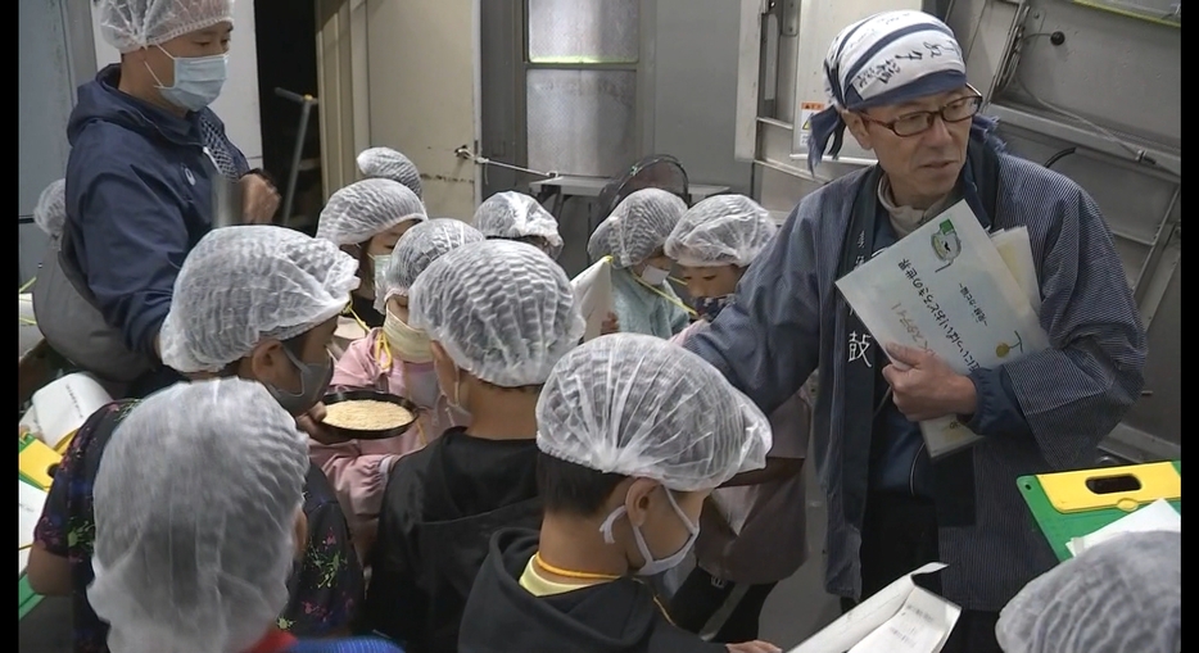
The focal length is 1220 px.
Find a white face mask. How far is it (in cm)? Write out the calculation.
Pixel: (641, 539)
Edge pixels: (600, 529), (693, 545)
Apparent size = sqrt((693 - 600)**2 + (545 - 529)**2) = 94 px
Real size ~ 10.0 cm
Distance from the camera = focal length * real size / apparent size = 1220 * 10.0 / 94 = 129.8 cm
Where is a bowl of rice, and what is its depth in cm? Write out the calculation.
Pixel: (369, 415)
Edge pixels: (325, 412), (416, 417)
Apparent size = sqrt((416 - 325)**2 + (417 - 412)**2) = 91 px
Real size ~ 12.6 cm
Distance from the camera = focal length * real size / apparent size = 1220 * 12.6 / 91 = 168.9 cm
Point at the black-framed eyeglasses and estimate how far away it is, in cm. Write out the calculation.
Pixel: (931, 117)
Edge pixels: (863, 119), (981, 104)
Apparent size = sqrt((981 - 863)**2 + (119 - 104)**2) = 119 px
Real size ~ 14.0 cm
Distance from the camera = focal length * real size / apparent size = 1220 * 14.0 / 119 = 143.5 cm
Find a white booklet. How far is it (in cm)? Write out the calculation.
Pixel: (950, 304)
Edge pixels: (917, 230), (978, 438)
Apparent size = sqrt((978 - 917)**2 + (438 - 230)**2) = 217 px
Real size ~ 25.4 cm
Distance from the camera = focal length * real size / apparent size = 1220 * 25.4 / 217 = 142.8 cm
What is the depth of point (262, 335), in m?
1.506
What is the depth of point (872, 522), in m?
1.554
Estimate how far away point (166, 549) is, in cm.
108.9
